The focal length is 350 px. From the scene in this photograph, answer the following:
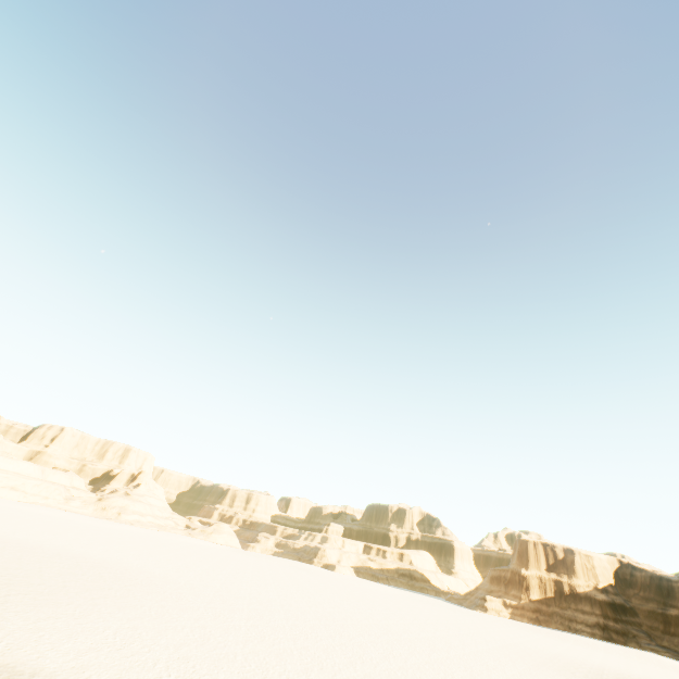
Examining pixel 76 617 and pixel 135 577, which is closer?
pixel 76 617

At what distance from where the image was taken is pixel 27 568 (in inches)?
818

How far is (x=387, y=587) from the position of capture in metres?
74.7

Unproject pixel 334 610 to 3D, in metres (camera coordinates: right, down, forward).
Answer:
(-0.46, 24.69, 31.66)

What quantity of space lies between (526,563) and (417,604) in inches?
1195

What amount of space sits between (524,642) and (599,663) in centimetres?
720

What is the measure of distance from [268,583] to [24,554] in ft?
78.4

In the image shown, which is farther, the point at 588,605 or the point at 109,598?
the point at 588,605

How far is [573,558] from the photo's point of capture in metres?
69.9

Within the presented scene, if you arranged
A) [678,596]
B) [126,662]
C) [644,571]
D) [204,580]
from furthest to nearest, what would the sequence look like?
[644,571] > [678,596] > [204,580] > [126,662]

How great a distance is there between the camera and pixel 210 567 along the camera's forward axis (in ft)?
137

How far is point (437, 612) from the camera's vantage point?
169 ft

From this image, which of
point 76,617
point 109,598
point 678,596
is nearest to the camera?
point 76,617

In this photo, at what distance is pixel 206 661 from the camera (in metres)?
13.1

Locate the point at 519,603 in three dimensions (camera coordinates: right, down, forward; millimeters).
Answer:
(34990, 51156, 66893)

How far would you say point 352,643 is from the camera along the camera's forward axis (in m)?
20.8

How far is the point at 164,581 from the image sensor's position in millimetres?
26485

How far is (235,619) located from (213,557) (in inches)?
1648

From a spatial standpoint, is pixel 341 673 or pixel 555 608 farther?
pixel 555 608

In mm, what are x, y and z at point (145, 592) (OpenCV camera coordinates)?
(-12012, 15679, 21589)

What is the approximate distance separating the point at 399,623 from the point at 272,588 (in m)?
13.2

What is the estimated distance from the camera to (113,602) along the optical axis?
17.9m

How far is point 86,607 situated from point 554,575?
83.8m
